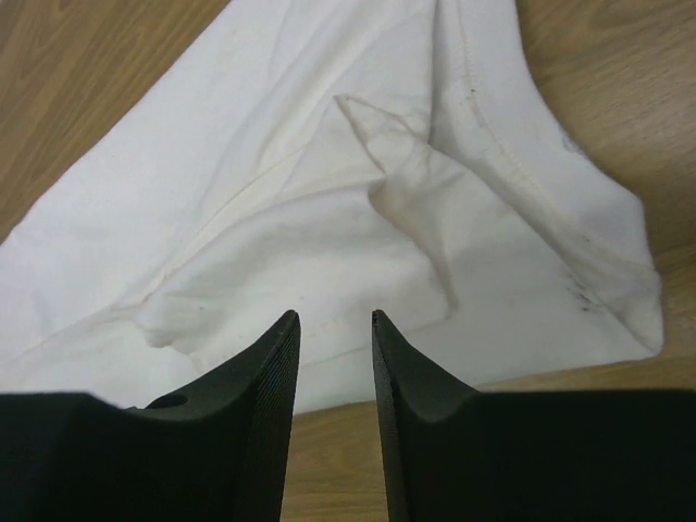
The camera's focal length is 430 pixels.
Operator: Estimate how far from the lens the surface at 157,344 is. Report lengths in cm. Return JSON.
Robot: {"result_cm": 27.2}
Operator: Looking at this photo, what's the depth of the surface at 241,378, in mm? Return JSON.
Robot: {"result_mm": 88}
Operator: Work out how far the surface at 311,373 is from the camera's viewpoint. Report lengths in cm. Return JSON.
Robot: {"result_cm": 22.6}
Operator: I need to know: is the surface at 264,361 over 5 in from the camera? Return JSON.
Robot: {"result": false}
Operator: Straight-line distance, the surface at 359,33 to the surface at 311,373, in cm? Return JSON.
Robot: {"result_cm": 17.0}
